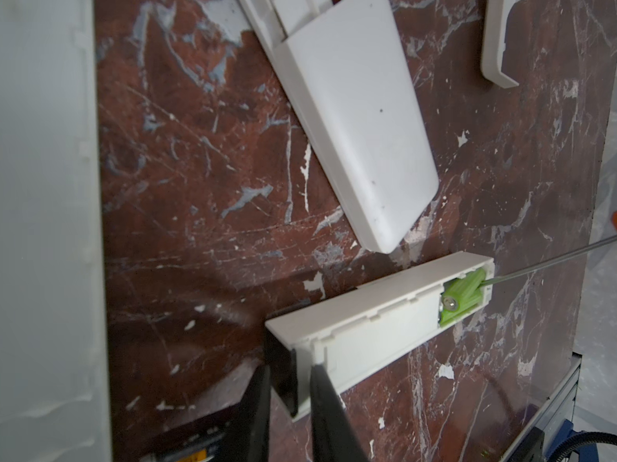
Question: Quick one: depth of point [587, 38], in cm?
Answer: Its depth is about 31.0 centimeters.

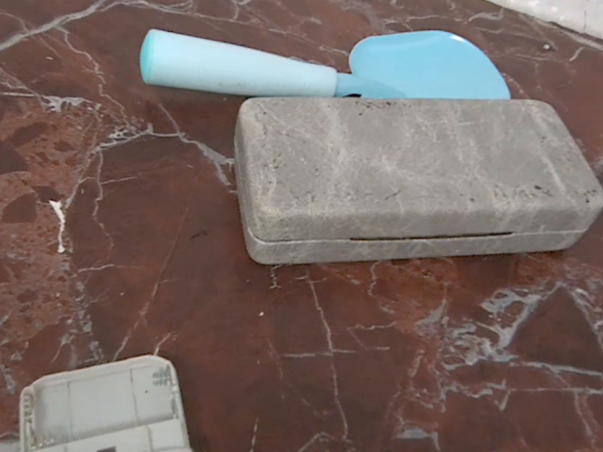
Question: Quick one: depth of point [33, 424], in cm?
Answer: Its depth is about 19.5 centimeters.

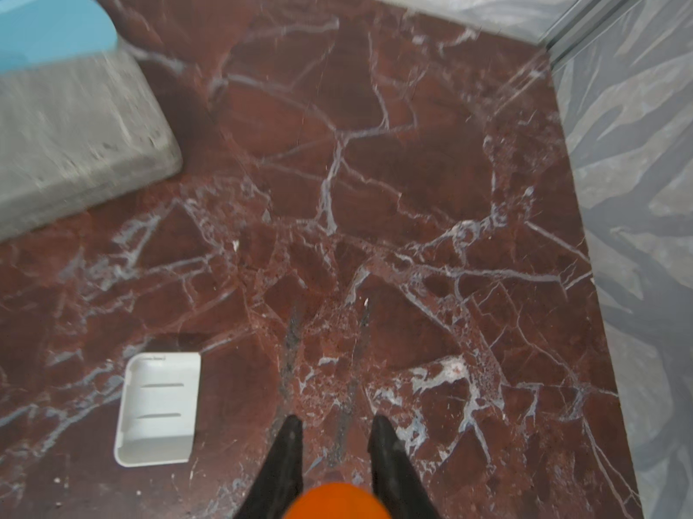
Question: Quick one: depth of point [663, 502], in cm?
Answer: Its depth is about 28.6 centimeters.

